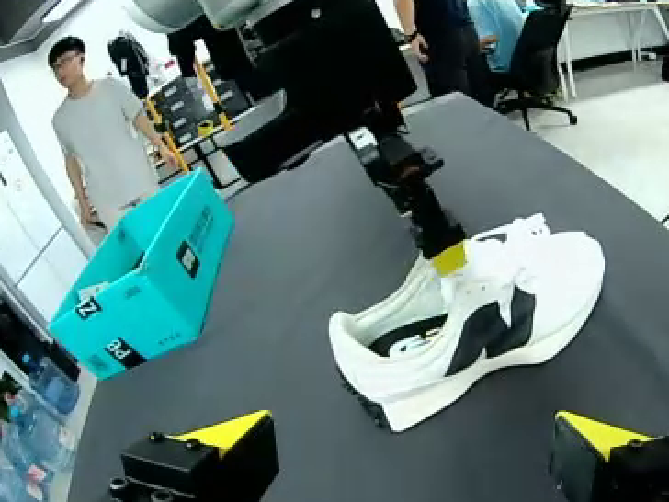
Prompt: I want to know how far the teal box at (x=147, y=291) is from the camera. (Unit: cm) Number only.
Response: 54.4

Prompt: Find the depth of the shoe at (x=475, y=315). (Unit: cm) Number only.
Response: 30.0

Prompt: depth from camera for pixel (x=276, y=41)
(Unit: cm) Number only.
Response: 17.7

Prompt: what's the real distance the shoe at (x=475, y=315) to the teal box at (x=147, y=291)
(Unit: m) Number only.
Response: 0.471

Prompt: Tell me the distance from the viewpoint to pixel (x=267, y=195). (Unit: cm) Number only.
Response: 96.4

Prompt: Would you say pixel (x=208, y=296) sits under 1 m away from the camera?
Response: yes

